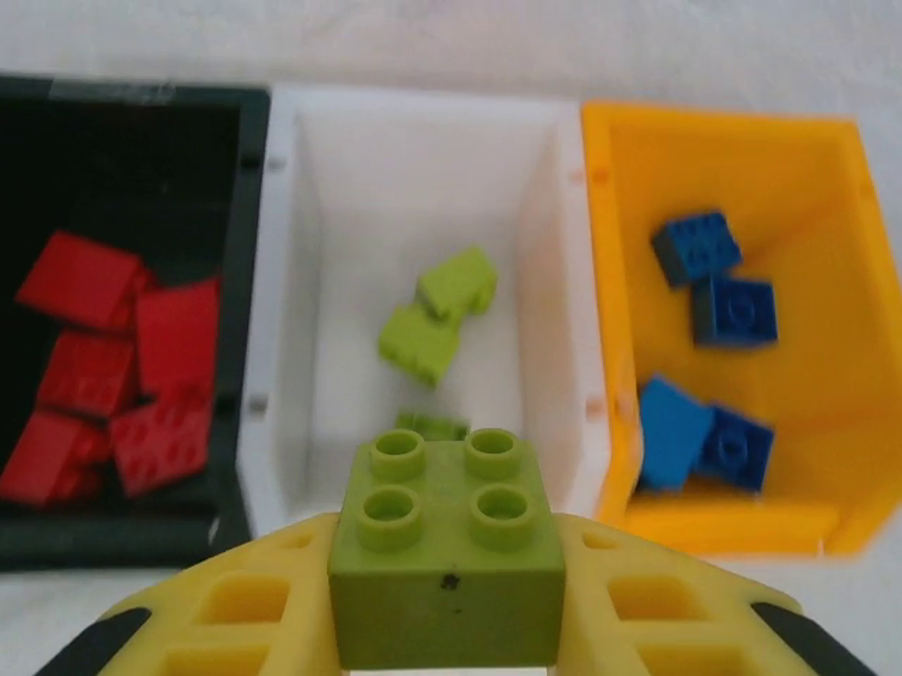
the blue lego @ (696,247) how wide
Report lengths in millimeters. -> 36
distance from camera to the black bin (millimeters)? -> 240
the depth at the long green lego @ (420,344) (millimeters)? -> 232
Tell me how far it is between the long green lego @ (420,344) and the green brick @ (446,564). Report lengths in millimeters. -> 164
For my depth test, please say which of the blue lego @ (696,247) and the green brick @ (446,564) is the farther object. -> blue lego
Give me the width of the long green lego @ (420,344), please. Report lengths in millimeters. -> 31
